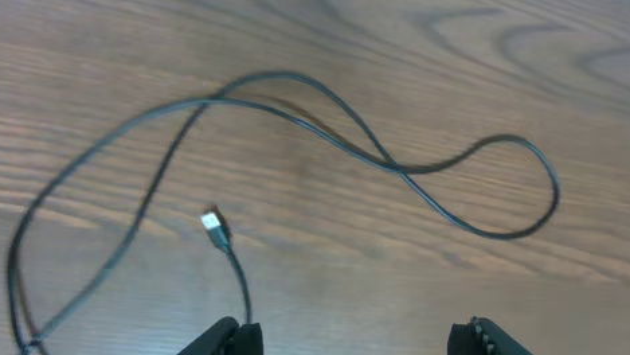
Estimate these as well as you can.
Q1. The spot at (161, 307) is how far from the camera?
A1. Looks like 37 cm.

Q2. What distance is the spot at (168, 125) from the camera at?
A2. About 39 cm.

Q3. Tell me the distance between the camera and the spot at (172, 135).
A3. 39 cm, roughly.

